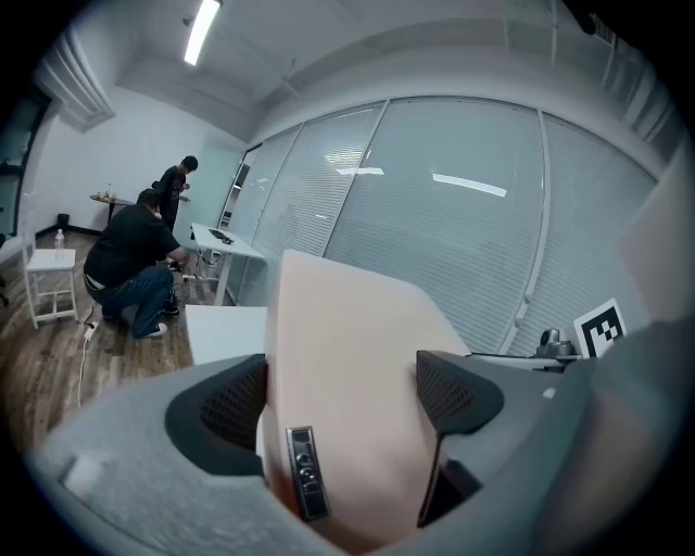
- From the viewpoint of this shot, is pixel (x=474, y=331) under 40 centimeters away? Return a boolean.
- False
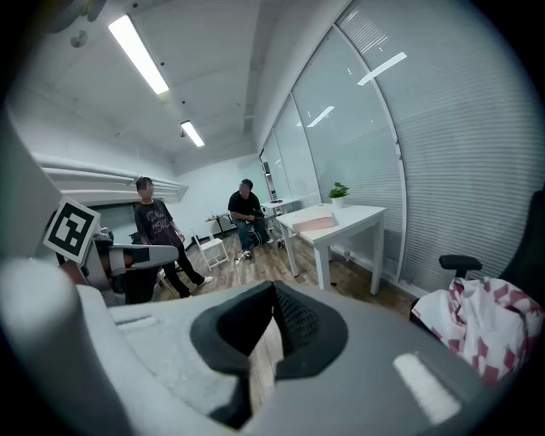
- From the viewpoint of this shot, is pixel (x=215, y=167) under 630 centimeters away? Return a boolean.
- True
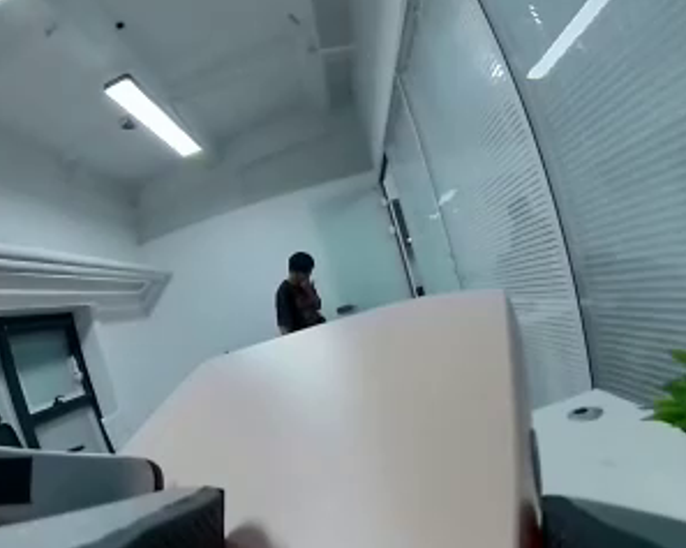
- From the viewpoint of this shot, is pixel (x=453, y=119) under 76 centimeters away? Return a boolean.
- False
